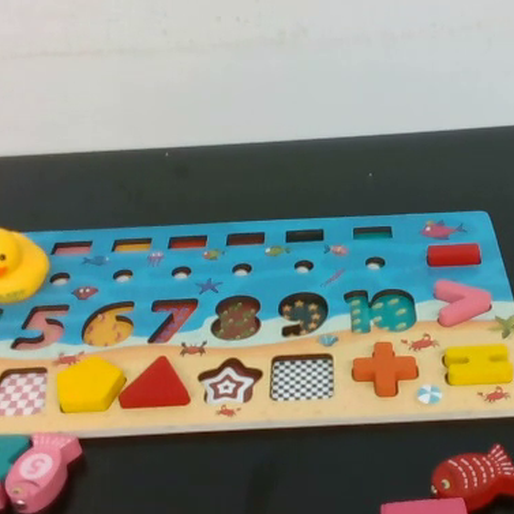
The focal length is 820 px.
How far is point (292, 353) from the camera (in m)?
0.476
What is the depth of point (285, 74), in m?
0.645
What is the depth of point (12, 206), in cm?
60.8
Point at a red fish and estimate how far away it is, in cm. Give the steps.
Location: (476, 477)
Endpoints: (466, 453), (484, 506)
Span in pixels = √((484 - 466)² + (506 - 453)²) = 56 px
Real span ≈ 2.6 cm
Distance = focal length · real span / span in pixels = 820 · 2.6 / 56 = 38.1 cm
